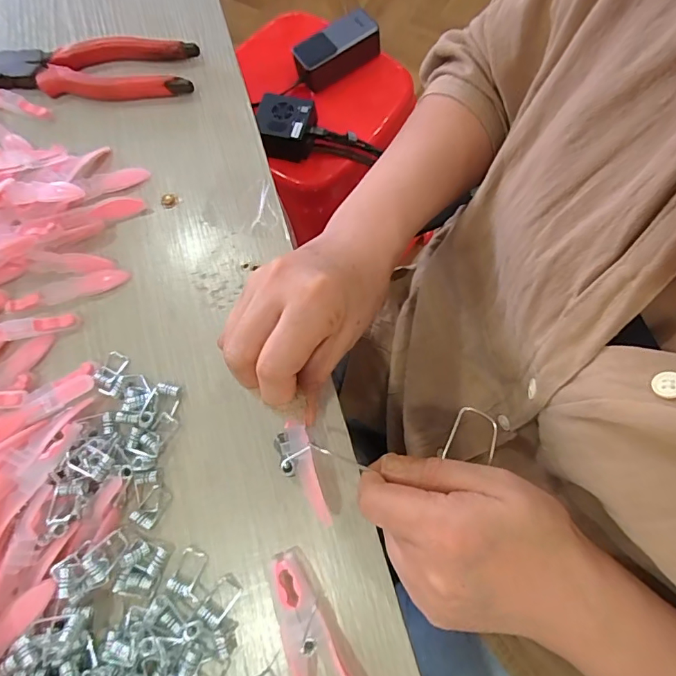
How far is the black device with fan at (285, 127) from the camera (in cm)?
62.8
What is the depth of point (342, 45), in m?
0.643
